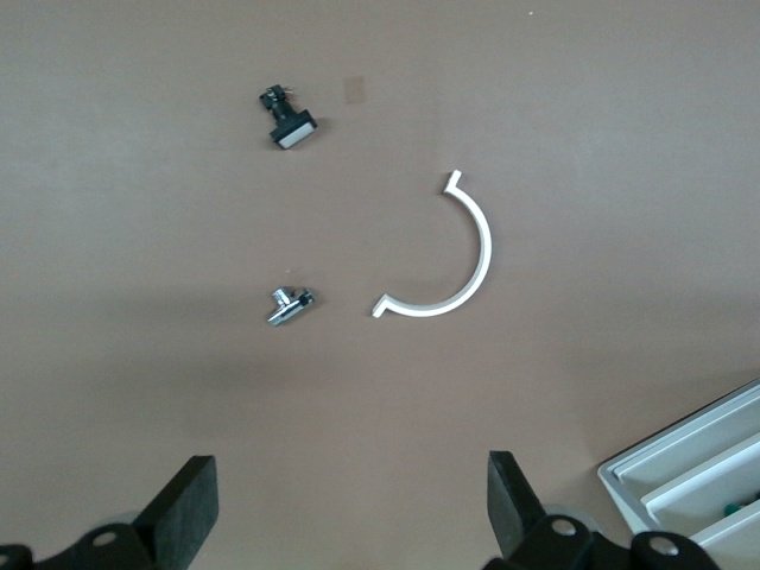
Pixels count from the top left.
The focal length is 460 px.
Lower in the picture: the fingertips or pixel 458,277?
The fingertips

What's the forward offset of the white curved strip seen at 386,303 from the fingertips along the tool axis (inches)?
15.3 inches

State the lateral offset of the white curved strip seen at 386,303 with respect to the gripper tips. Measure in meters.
Right 0.013 meters

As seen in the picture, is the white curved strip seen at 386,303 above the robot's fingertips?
Yes

